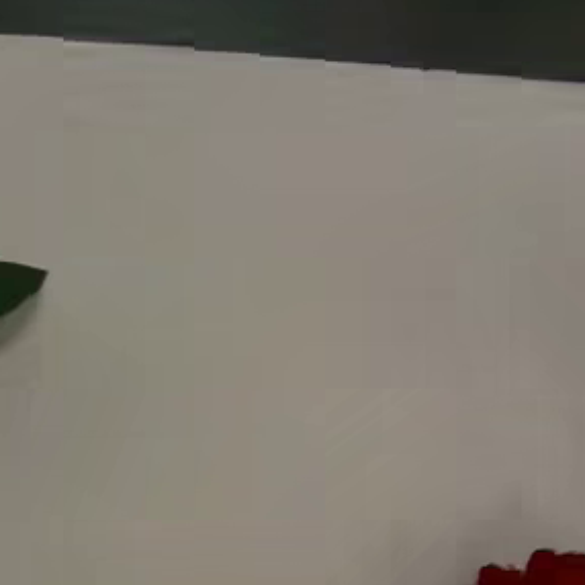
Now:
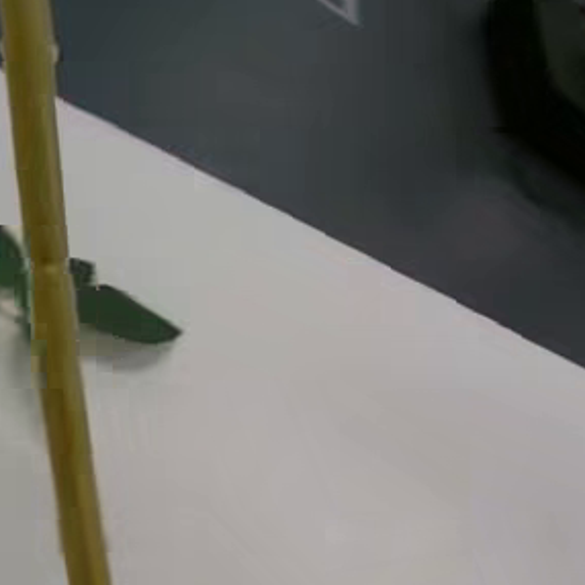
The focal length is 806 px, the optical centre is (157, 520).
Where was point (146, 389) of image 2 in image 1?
[20, 366]
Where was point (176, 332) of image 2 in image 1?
[41, 276]
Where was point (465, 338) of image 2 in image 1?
[408, 115]
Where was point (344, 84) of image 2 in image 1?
out of view
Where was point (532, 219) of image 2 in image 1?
out of view
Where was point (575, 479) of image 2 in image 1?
out of view
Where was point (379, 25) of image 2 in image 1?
out of view
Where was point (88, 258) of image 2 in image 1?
out of view
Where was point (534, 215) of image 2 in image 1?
out of view
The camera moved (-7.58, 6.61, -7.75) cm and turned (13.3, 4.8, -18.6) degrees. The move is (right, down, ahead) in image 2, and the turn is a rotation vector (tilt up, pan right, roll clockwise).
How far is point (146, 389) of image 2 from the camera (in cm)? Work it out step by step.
Same point in image 1: (20, 366)
Lens distortion: small
Without the rotation = (20, 366) rotated by (-13.3, -4.8, 18.6) degrees = (-19, 505)
Disparity in x = -19 - 146 = -165 px
Pixels from centre = -19 - 157 = -176 px
Depth = (focal length * move right - pixels from centre * move ahead) / disparity = (806 * (-7.58) - (-176) * (-7.75)) / (-165) = (-6109.48 - 1364) / (-165) = -7473.48 / (-165) = 45.3 cm
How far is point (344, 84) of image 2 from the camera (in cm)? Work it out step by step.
Same point in image 1: out of view, so can't triangulate
Estimated depth ≈ 212.8 cm
